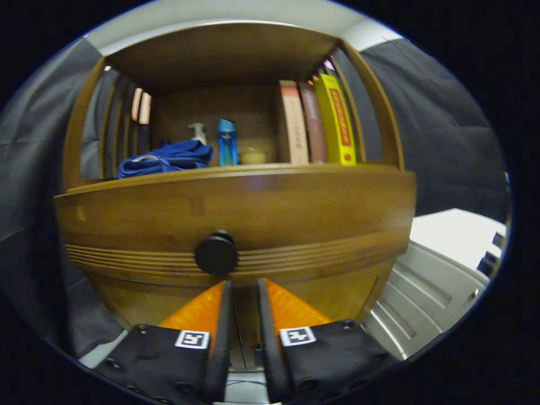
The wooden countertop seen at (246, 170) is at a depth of 206 mm.
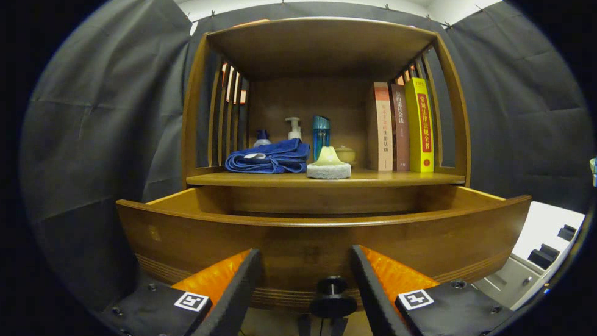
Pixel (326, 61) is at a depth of 554 mm.
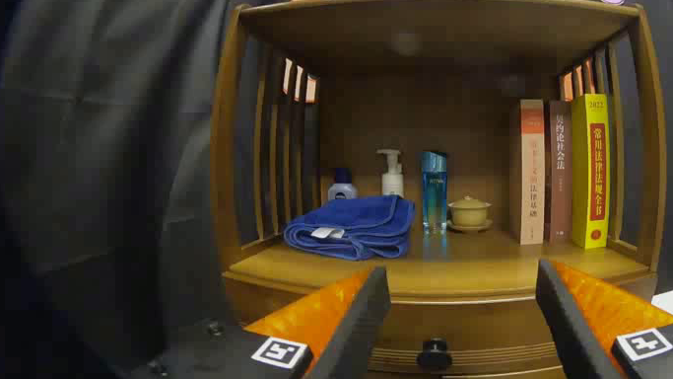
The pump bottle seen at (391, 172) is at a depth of 678 mm.
